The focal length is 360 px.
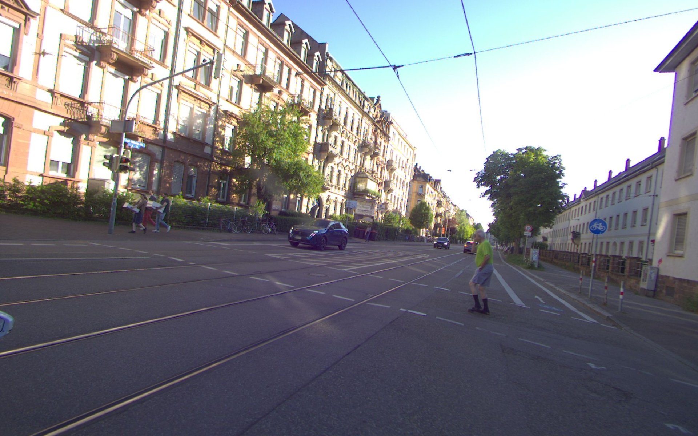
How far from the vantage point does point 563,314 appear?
9.93m

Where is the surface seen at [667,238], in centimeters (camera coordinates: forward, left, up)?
(1499, -1325, -45)

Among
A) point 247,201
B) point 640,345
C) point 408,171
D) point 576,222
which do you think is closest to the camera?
point 640,345

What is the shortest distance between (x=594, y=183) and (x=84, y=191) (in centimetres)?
8204

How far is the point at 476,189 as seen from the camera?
4324 cm

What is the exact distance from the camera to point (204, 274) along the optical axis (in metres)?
8.44

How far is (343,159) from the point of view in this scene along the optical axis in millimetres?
46173

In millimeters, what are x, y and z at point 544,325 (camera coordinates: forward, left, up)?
(7818, -4220, -2050)

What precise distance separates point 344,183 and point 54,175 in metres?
34.0

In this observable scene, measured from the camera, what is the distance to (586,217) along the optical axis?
56.3m

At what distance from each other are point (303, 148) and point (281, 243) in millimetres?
8216

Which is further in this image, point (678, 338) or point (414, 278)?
point (414, 278)

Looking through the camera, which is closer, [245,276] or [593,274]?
[245,276]

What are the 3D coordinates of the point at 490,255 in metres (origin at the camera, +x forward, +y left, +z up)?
(7.59, -2.97, -0.57)

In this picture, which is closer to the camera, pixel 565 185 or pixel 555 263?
pixel 565 185

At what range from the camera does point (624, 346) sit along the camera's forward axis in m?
7.17

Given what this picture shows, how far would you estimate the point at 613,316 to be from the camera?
10.4m

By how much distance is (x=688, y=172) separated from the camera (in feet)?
46.8

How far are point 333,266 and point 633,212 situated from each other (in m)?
37.6

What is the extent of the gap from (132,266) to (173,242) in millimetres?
7590

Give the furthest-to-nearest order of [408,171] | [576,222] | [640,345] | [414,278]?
[408,171]
[576,222]
[414,278]
[640,345]

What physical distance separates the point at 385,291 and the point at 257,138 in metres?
17.2

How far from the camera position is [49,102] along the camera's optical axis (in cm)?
1644
